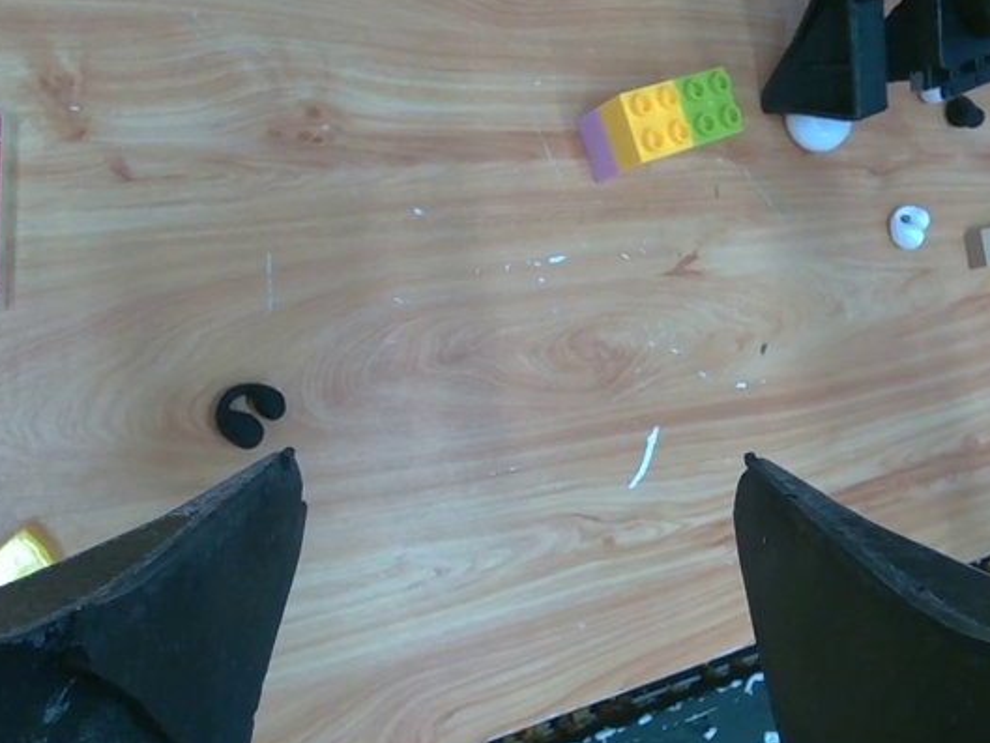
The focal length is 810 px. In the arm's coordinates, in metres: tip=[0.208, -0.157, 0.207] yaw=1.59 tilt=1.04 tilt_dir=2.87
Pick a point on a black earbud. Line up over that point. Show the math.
Black earbud: at (238, 425)
Where the gripper would land: (299, 455)
Error right in the image ≈ -0.025 m
Error up in the image ≈ 0.011 m
Image right, in the arm's axes = (cos(yaw), sin(yaw)) = (cos(1.59), sin(1.59)) = (-0.019, 1.000)
Image up, in the arm's axes = (-sin(yaw), cos(yaw)) = (-1.000, -0.019)
Move = error right × image right + error up × image up = -0.025 × (-0.019, 1.000) + 0.011 × (-1.000, -0.019) = (-0.011, -0.025) m
New position = tip + move = (0.208, -0.157) + (-0.011, -0.025) = (0.197, -0.182) m
Distance to move = √((-0.011)² + (-0.025)²) = 0.027 m
Lined up before the move (within 0.02 m)? 0.027 ≥ 0.02, so no
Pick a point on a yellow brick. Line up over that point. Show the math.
Yellow brick: at (646, 122)
Where the gripper would land: (299, 455)
Error right in the image ≈ 0.138 m
Error up in the image ≈ 0.149 m
Image right, in the arm's axes = (cos(yaw), sin(yaw)) = (cos(1.59), sin(1.59)) = (-0.019, 1.000)
Image up, in the arm's axes = (-sin(yaw), cos(yaw)) = (-1.000, -0.019)
Move = error right × image right + error up × image up = 0.138 × (-0.019, 1.000) + 0.149 × (-1.000, -0.019) = (-0.152, 0.135) m
New position = tip + move = (0.208, -0.157) + (-0.152, 0.135) = (0.056, -0.022) m
Distance to move = √((-0.152)² + 0.135²) = 0.203 m
Lined up before the move (within 0.02 m)? 0.203 ≥ 0.02, so no
